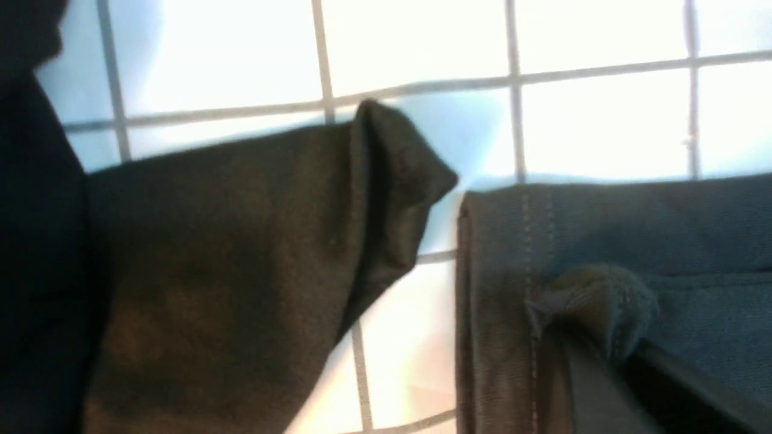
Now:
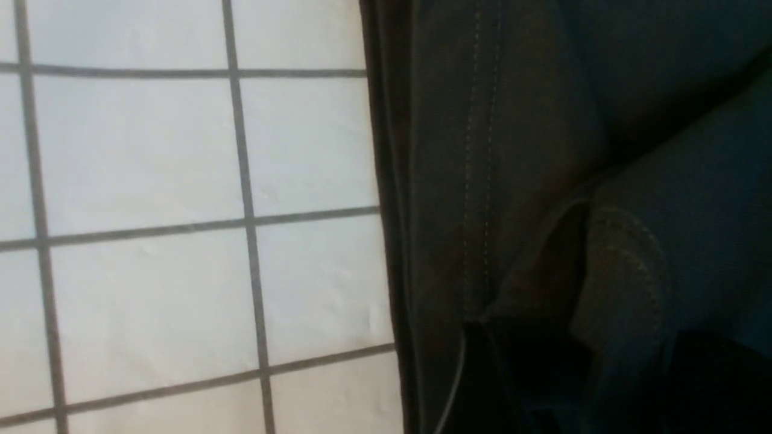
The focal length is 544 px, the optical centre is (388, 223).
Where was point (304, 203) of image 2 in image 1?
out of view
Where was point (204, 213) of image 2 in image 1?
out of view
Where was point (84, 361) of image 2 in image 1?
out of view
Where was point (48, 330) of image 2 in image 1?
out of view
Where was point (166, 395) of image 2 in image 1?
out of view
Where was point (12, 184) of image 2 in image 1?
out of view
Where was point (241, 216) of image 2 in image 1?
out of view
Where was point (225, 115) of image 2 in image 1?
out of view
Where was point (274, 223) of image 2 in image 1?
out of view
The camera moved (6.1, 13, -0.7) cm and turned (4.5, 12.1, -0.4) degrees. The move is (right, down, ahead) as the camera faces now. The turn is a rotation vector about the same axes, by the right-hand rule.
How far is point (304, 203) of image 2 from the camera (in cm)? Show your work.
In image 1: out of view, so can't triangulate
Depth ~ 14.4 cm
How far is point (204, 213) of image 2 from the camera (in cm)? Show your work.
In image 1: out of view, so can't triangulate
Depth ~ 13.5 cm
